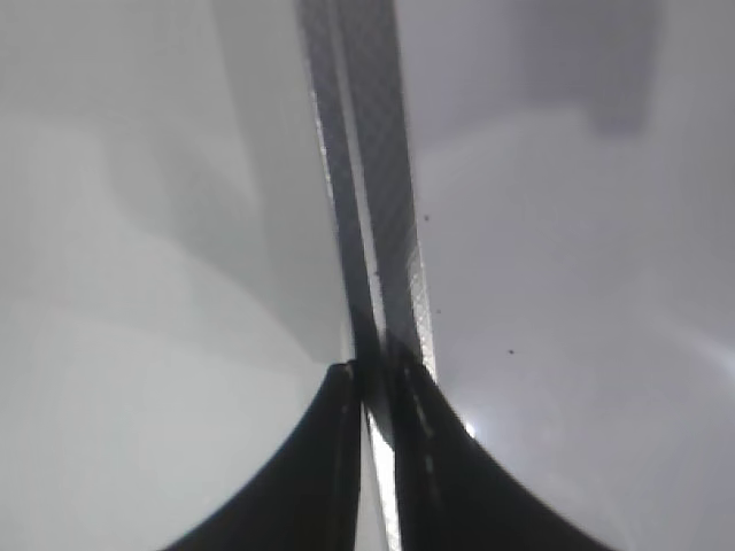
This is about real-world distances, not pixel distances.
What is the direct line distance between the spot at pixel (60,160) and the spot at pixel (312,209)?
Roughly 5.3 cm
The spot at pixel (592,53) is less than 5 cm from camera, true?
No
Now determine: the spot at pixel (724,198) or the spot at pixel (456,465), which is farther from the camera?
The spot at pixel (724,198)
Please give distance of the spot at pixel (590,270) from the spot at pixel (724,198).
Roughly 3.2 cm
Give me the range from the camera to the spot at pixel (590,270).
Roughly 12.7 cm
